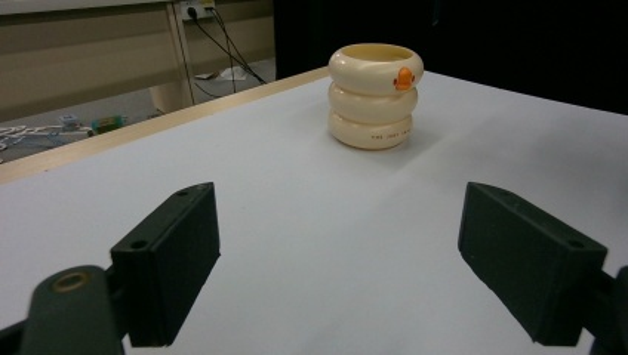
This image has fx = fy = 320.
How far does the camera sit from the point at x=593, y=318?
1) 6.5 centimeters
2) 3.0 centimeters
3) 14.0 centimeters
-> 1
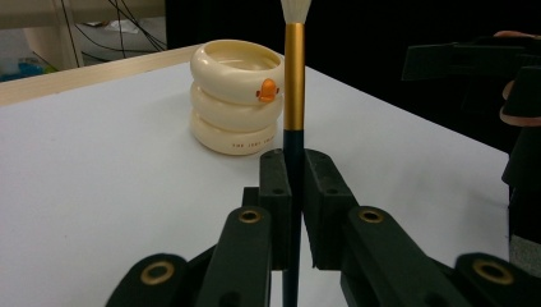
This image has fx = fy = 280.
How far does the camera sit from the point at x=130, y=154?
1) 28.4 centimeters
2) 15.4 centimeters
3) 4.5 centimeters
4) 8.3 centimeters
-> 1
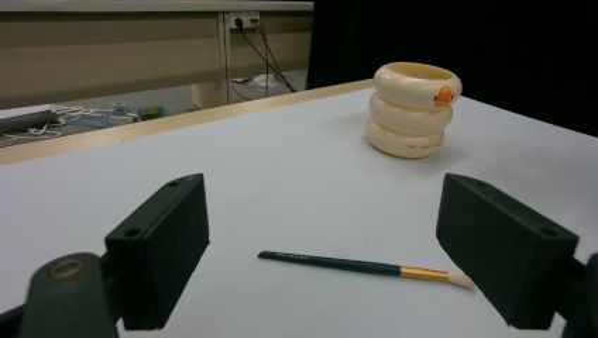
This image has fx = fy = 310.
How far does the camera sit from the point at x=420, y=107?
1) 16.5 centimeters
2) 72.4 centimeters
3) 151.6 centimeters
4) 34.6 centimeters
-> 4
